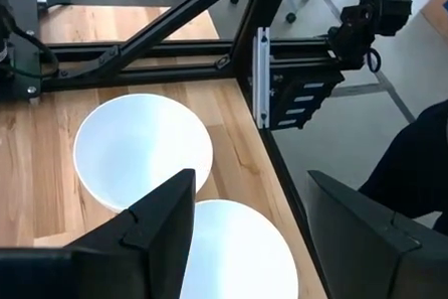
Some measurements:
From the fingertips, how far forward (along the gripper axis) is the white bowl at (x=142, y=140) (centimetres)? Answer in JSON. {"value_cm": 29.1}
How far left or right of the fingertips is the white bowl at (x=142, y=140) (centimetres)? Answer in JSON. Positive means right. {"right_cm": -11.9}
